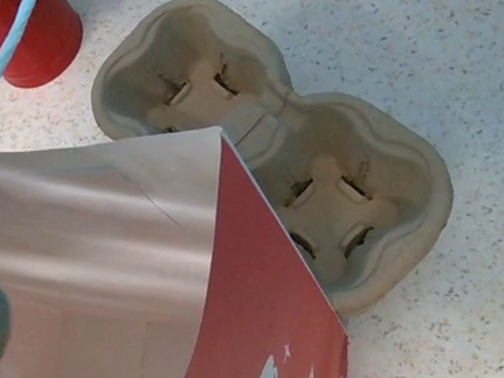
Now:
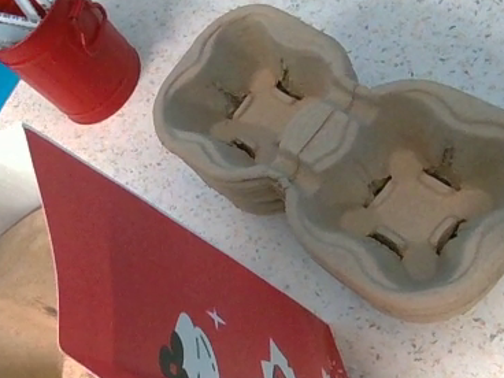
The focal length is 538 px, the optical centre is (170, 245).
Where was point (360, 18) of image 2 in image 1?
[301, 16]
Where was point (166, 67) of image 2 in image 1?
[109, 39]
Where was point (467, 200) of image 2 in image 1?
[377, 210]
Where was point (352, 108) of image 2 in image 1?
[282, 114]
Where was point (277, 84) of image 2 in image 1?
[215, 76]
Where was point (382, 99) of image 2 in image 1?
[311, 108]
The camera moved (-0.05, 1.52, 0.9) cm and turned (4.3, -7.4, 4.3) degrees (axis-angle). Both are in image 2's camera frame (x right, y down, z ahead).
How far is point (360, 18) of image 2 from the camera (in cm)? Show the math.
Match in image 1: (301, 16)
Lens distortion: small
Corrected for the turn = (301, 16) rotated by (-4.3, 7.4, -4.3) degrees = (356, 43)
Parallax in y = 43 − 18 = 25 px
Pixels from centre = 43 − 245 = -202 px
Depth = (focal length × move down − pixels from centre × move ahead) ÷ parallax = (538 × 1.52 − (-202) × 0.9) ÷ 25 = (817.76 − (-181.8)) ÷ 25 = 999.56 ÷ 25 = 40.0 cm
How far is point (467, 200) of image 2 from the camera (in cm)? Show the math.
Match in image 1: (377, 210)
Lens distortion: small
Corrected for the turn = (377, 210) rotated by (-4.3, 7.4, -4.3) degrees = (459, 231)
Parallax in y = 231 − 200 = 31 px
Pixels from centre = 231 − 245 = -14 px
Depth = (focal length × move down − pixels from centre × move ahead) ÷ parallax = (538 × 1.52 − (-14) × 0.9) ÷ 31 = (817.76 − (-12.6)) ÷ 31 = 830.36 ÷ 31 = 26.8 cm
